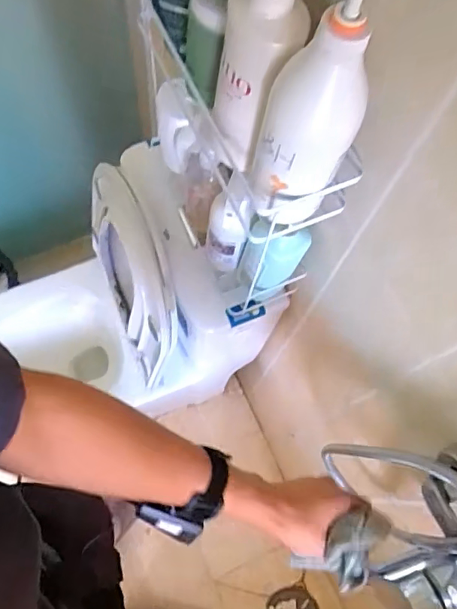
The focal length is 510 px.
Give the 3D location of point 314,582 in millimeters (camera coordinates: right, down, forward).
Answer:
(236, 770, 1437)

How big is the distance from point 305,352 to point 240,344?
0.153 metres

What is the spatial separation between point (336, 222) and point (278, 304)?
212 millimetres

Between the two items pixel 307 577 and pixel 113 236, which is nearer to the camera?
pixel 113 236

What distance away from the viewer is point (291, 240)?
1.983 feet

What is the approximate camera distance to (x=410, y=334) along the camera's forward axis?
1.787ft

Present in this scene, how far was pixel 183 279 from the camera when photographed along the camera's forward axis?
89.6 cm

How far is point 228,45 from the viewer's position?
42.1 cm

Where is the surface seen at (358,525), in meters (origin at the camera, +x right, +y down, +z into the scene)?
(0.134, 0.229, 0.539)

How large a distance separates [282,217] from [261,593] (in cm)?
129.8

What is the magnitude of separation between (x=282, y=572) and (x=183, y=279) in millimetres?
1003

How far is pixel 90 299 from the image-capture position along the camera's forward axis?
1.247m

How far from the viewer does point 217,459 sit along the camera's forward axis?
490 mm

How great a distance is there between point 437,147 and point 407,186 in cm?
5.1

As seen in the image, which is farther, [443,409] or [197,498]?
[443,409]

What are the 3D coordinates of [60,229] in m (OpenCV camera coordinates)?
(-0.469, -0.209, 1.381)

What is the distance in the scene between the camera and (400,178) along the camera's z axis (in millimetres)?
454

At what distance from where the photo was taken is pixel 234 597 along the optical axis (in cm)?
143.9

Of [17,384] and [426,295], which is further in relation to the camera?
[426,295]

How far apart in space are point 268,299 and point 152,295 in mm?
192

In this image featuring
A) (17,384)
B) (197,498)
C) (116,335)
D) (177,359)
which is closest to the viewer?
(17,384)

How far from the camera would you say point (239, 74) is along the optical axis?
0.426m

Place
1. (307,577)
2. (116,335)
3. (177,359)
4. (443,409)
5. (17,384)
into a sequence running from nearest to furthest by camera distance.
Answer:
(17,384) → (443,409) → (177,359) → (116,335) → (307,577)
